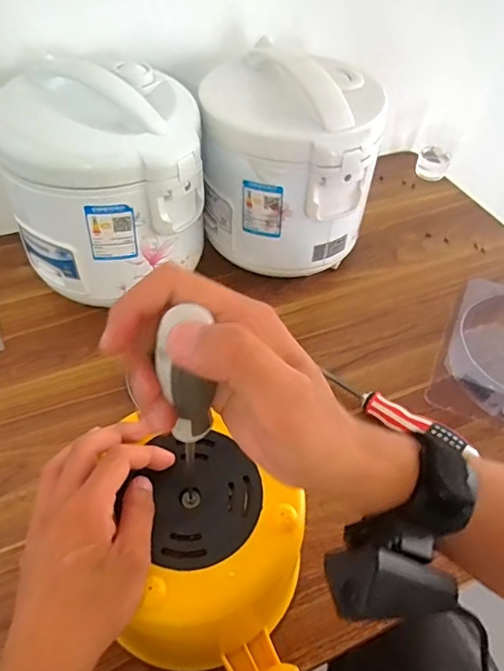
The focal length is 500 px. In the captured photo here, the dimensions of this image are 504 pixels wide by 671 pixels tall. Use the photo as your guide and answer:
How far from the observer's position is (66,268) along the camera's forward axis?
530 mm

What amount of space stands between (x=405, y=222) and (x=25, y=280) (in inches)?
20.73

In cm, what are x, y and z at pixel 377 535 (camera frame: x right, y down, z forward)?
(6.2, 9.9, 24.9)

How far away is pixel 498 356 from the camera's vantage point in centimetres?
58.7

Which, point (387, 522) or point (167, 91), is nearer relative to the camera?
point (387, 522)

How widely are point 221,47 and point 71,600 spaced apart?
612 mm

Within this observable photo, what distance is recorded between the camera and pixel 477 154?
1221 mm

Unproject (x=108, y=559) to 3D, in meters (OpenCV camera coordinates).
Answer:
(-0.079, 0.123, 0.276)

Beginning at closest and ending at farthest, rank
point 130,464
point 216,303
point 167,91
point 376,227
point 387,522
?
point 216,303 < point 387,522 < point 130,464 < point 167,91 < point 376,227

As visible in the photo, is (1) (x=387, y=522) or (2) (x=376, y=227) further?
(2) (x=376, y=227)

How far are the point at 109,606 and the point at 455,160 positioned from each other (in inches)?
50.47

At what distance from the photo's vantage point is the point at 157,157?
459 mm

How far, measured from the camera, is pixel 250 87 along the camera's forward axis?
1.851 feet

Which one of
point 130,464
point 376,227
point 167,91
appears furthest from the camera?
point 376,227

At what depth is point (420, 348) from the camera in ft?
1.902

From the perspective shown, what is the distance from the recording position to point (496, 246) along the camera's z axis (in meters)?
0.726

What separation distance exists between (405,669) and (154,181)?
0.548 m

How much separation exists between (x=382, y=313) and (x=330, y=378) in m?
0.138

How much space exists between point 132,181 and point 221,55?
0.271 metres

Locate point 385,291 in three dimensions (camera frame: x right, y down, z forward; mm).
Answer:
(172, -57, 649)

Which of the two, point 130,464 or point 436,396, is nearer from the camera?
point 130,464

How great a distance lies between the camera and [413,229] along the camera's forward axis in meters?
0.728

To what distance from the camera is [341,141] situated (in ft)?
1.603
